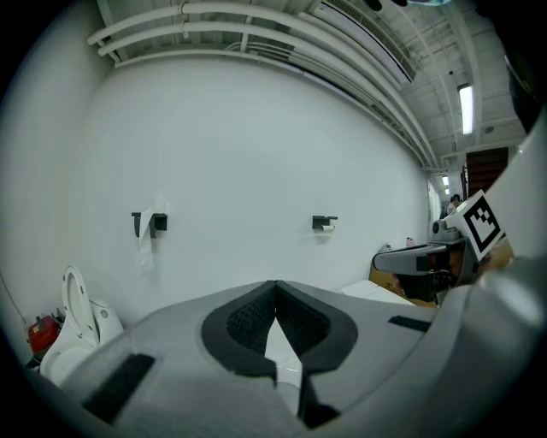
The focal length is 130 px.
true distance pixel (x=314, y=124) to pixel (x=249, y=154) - 67 cm
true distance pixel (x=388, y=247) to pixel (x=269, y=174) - 161 cm
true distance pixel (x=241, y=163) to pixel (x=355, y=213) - 108 cm
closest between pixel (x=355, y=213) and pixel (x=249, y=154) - Pixel (x=249, y=154)
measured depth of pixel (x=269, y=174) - 83 cm
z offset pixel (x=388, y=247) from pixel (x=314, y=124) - 28 cm
